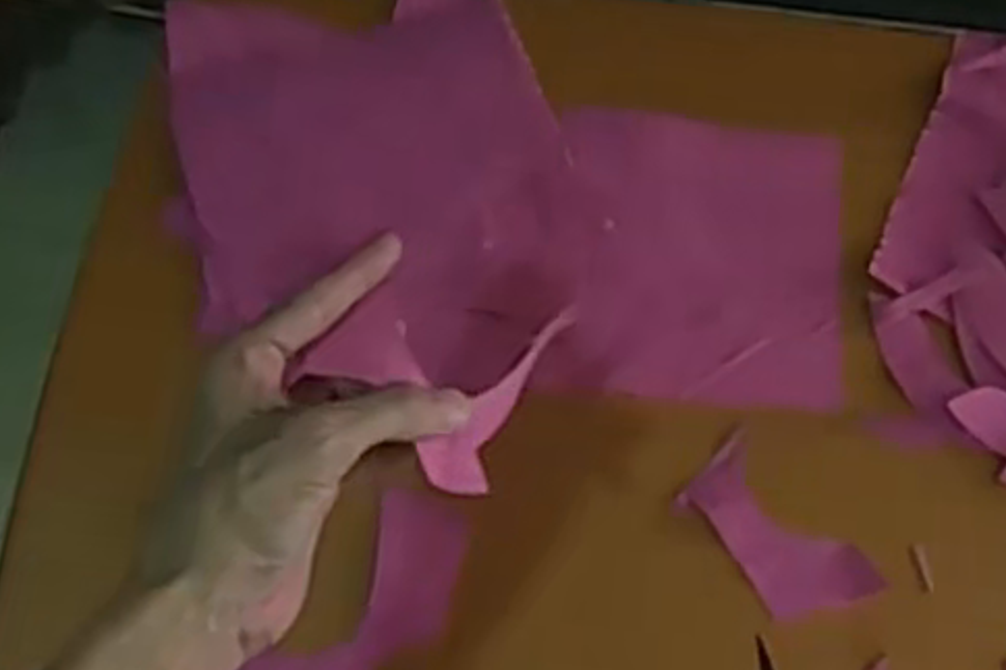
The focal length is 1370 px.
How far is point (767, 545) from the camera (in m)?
0.71
